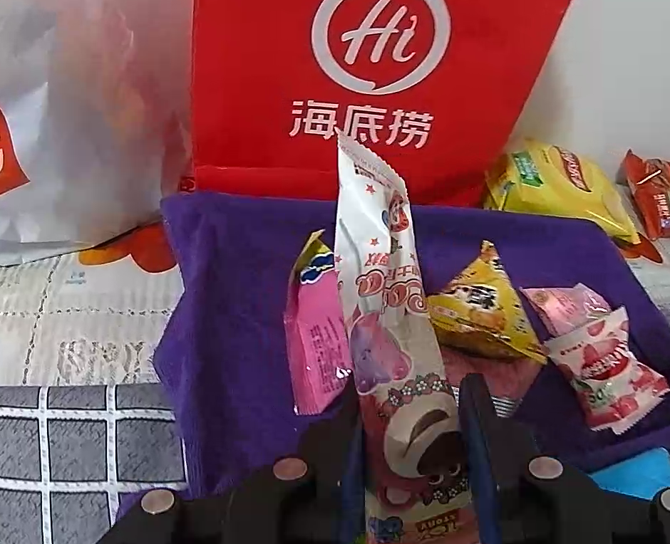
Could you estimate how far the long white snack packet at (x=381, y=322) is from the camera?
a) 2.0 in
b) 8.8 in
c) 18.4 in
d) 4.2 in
d
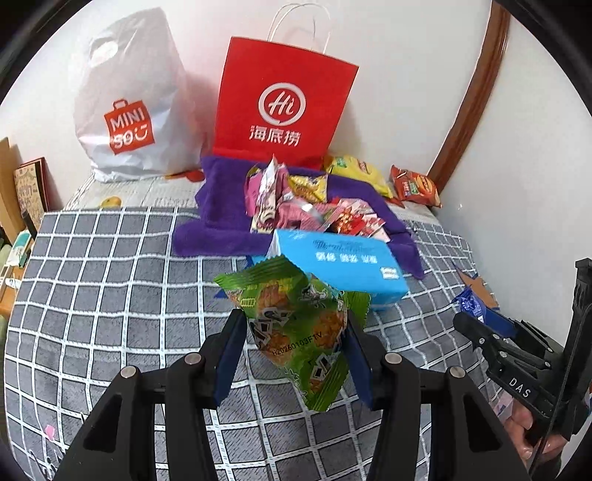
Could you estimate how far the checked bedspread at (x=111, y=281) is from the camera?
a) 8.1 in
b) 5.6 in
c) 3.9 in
a
